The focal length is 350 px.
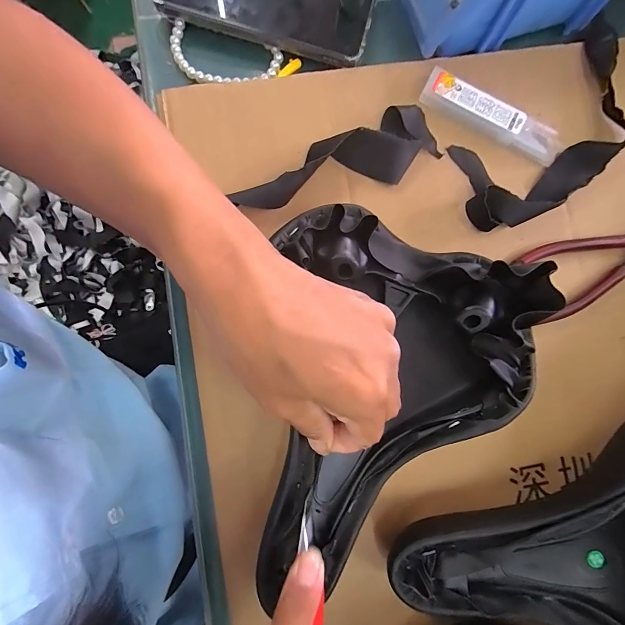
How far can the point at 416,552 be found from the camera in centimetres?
20.7

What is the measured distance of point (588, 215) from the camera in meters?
0.274

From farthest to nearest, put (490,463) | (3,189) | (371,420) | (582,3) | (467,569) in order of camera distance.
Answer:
(3,189) → (582,3) → (490,463) → (467,569) → (371,420)

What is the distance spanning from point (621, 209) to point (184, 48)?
0.375m

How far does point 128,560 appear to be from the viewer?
0.244m

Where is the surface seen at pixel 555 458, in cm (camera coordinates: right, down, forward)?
(17.9, 10.8, 25.4)

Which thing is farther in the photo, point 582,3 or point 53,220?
point 53,220

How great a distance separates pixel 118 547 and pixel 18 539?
0.123m

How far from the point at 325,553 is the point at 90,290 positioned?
3.184 feet

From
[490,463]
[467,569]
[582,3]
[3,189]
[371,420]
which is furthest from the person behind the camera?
[3,189]

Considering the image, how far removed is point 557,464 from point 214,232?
28.6 centimetres

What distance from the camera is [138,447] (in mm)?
268

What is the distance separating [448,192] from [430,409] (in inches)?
6.52

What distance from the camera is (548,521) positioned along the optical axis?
0.681 feet

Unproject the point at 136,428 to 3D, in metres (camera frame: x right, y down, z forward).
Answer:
(-0.141, 0.093, 0.273)

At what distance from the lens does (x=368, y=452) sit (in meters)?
0.208

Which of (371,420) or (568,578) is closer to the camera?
(371,420)

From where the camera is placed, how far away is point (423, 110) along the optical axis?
0.901 feet

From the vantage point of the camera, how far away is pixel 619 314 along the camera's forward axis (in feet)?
0.893

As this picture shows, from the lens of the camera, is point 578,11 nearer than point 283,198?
No

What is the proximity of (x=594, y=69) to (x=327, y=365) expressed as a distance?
0.347 m

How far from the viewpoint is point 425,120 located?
27.4cm

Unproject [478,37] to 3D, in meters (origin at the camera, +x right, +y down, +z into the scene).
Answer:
(0.131, -0.217, 0.286)
